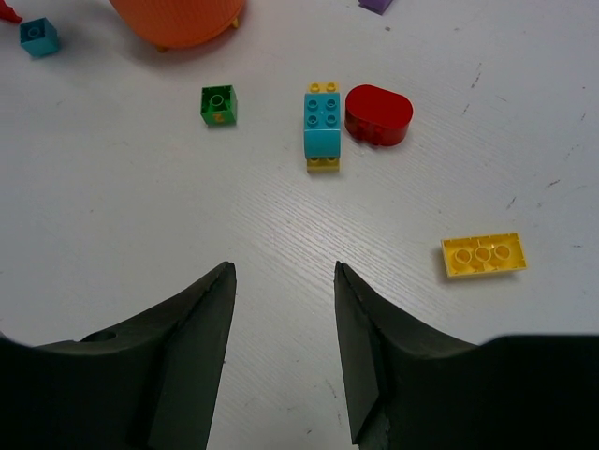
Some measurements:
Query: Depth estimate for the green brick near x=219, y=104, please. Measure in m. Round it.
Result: 0.36 m or so.
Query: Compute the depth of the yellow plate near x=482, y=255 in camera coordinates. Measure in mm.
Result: Roughly 308 mm from the viewpoint.
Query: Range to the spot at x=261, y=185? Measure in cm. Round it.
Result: Maybe 36 cm.
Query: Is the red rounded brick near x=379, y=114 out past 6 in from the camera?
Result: yes
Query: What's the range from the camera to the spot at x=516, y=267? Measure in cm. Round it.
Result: The spot at x=516, y=267 sits about 29 cm away.
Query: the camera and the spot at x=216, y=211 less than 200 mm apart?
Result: no
